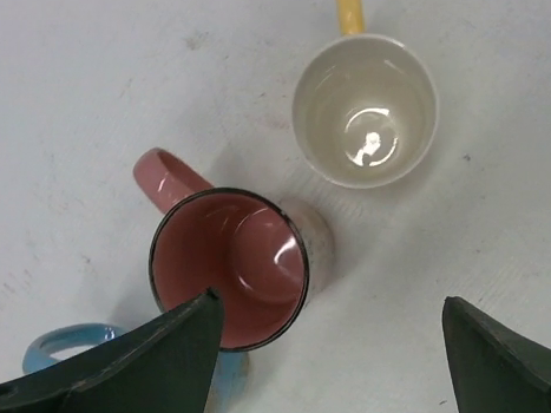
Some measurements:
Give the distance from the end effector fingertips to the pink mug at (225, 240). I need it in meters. That's about 0.21 m.
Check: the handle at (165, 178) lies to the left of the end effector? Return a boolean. True
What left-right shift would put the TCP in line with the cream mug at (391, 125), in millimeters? Approximately 35 mm to the right.
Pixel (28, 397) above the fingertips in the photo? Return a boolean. False.
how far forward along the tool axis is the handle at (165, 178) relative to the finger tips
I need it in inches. 4 in in the pointing direction.
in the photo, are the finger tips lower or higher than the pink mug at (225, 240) In the photo, the finger tips appear lower than the pink mug at (225, 240).
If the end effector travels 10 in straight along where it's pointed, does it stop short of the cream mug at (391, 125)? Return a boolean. False
